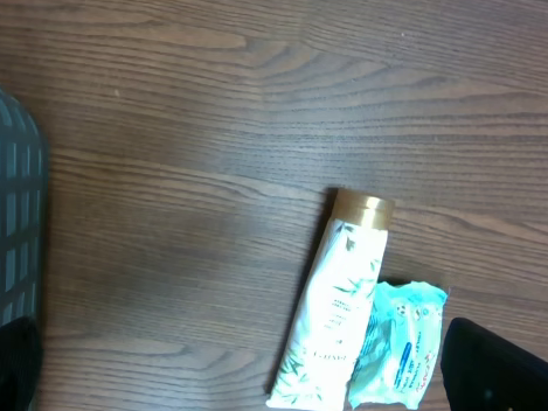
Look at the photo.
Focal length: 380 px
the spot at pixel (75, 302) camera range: 32.5 cm.
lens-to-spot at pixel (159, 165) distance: 32.7 cm.
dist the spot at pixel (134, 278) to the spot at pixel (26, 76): 19.8 cm.
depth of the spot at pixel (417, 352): 34.1 cm.
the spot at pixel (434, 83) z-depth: 36.0 cm.
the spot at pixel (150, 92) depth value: 32.0 cm.
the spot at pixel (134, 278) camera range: 33.1 cm.
